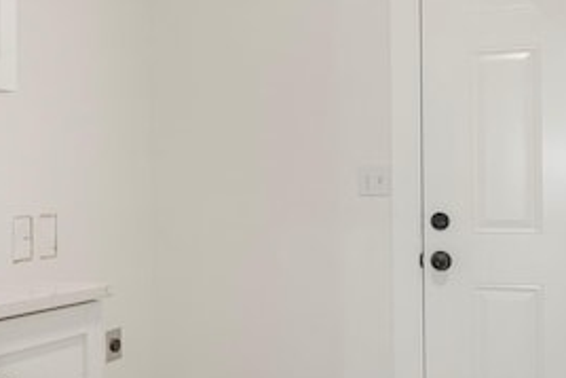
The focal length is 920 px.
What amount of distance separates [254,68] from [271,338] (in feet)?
3.18

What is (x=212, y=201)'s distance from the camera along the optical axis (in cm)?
339

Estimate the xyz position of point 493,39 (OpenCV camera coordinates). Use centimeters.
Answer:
(66, -48, 306)

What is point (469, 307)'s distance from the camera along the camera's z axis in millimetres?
3087

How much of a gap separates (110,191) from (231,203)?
459 mm

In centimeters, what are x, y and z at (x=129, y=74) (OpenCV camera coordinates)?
(-56, -42, 330)

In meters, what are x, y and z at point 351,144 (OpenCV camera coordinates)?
(0.23, -0.15, 3.20)

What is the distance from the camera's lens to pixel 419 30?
3.13 m

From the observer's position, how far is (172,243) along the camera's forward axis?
11.3ft

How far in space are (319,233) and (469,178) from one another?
0.53 metres

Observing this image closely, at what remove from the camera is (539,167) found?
3.02 m

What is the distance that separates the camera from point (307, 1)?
326cm

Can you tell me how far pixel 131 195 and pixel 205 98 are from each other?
0.45 metres

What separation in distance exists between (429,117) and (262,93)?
591 mm

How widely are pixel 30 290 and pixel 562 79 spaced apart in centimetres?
191

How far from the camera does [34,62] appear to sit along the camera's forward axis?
274 cm

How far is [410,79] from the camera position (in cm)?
313

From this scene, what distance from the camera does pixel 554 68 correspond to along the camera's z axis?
118 inches
